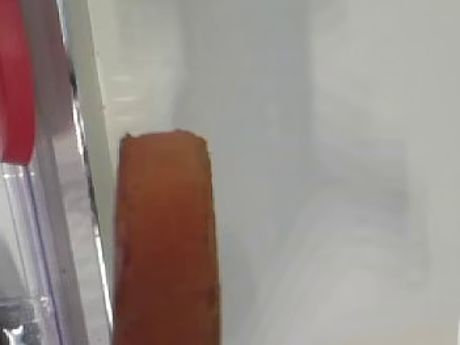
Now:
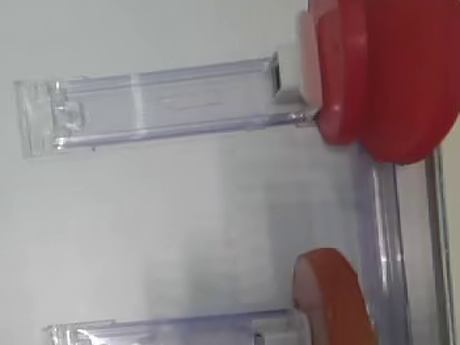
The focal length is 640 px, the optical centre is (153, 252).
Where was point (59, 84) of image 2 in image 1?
out of view
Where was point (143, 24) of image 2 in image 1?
out of view
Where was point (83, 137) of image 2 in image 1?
out of view
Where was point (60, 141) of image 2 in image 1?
out of view
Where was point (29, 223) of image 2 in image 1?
out of view
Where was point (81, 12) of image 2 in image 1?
out of view
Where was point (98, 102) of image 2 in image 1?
out of view
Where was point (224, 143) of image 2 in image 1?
out of view
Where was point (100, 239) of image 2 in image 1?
out of view
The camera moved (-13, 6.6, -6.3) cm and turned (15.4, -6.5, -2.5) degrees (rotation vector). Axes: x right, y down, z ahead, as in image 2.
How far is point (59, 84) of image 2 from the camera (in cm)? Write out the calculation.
In image 1: out of view, so can't triangulate
Depth by eye ≈ 33.5 cm
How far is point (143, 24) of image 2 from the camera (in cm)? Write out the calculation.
In image 1: out of view, so can't triangulate
Depth by eye ≈ 33.2 cm
